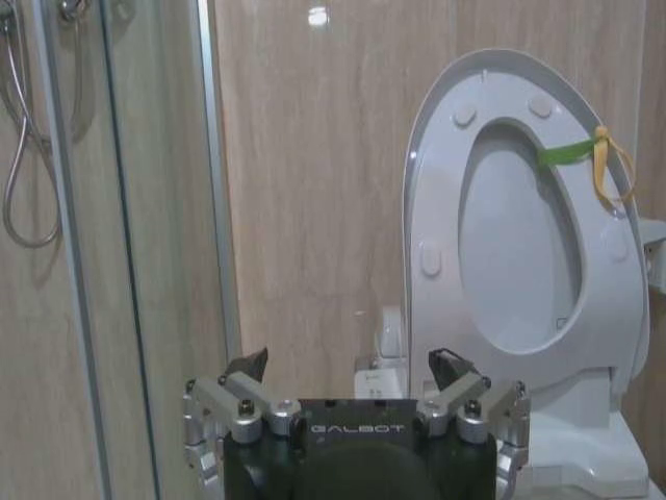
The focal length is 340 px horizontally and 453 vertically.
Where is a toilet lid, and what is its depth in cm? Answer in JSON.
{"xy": [526, 281], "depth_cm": 60.1}
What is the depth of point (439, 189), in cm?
56.0
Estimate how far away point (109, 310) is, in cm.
83.2
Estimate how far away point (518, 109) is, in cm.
57.1
